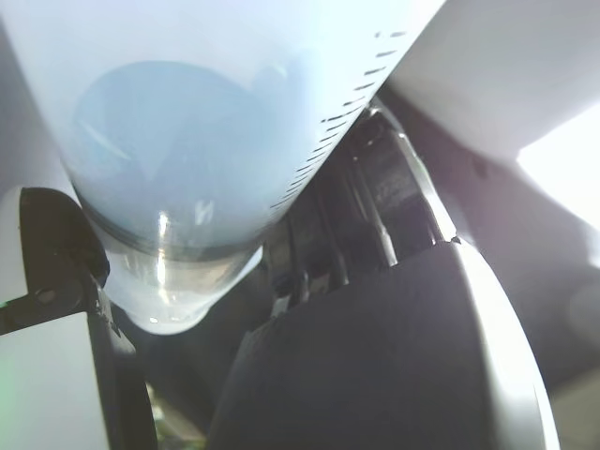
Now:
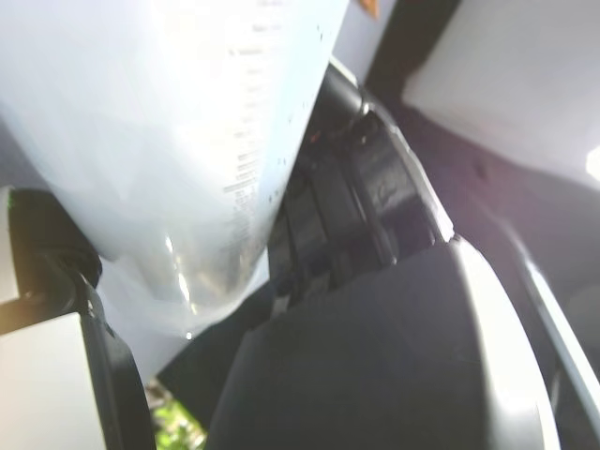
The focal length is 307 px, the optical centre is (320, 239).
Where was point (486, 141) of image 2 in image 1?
[444, 122]
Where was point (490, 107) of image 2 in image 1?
[455, 91]
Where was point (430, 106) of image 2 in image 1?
[402, 77]
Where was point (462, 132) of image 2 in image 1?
[425, 109]
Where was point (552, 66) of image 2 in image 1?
[516, 65]
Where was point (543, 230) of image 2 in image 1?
[471, 209]
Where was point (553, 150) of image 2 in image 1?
[497, 141]
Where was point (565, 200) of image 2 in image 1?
[495, 186]
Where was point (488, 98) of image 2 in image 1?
[456, 82]
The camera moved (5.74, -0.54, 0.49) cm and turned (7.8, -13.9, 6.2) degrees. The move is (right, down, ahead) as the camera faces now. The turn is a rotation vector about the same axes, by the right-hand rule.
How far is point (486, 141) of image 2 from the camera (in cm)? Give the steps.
In image 1: (444, 122)
Lens distortion: small
With the camera's turn undone = (444, 122) rotated by (-7.8, 13.9, -6.2) degrees = (520, 138)
Parallax in x = 520 - 486 = 34 px
Pixels from centre = 520 - 320 = 200 px
Depth = (focal length * move right - pixels from centre * move ahead) / parallax = (307 * 5.74 - 200 * 0.49) / 34 = (1762.18 - 98) / 34 = 1664.18 / 34 = 48.9 cm
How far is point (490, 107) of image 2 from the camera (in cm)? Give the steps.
In image 1: (455, 91)
Lens distortion: small
With the camera's turn undone = (455, 91) rotated by (-7.8, 13.9, -6.2) degrees = (527, 104)
Parallax in x = 527 - 490 = 37 px
Pixels from centre = 527 - 320 = 207 px
Depth = (focal length * move right - pixels from centre * move ahead) / parallax = (307 * 5.74 - 207 * 0.49) / 37 = (1762.18 - 101.43) / 37 = 1660.75 / 37 = 44.9 cm
